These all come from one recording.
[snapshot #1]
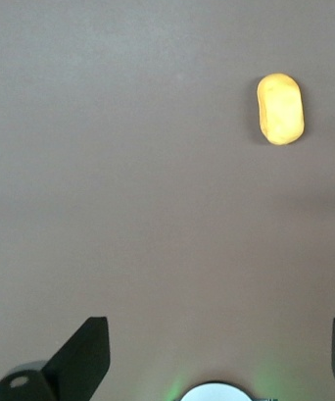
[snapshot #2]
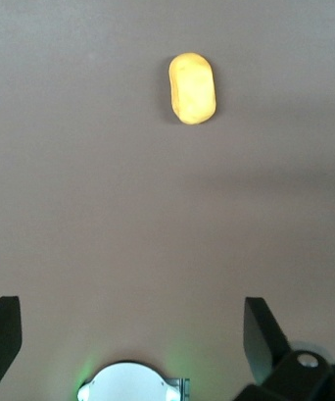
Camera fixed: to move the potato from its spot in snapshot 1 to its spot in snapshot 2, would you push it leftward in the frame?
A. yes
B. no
A.
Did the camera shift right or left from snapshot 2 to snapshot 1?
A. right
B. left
B.
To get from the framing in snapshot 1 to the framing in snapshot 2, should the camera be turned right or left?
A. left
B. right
B.
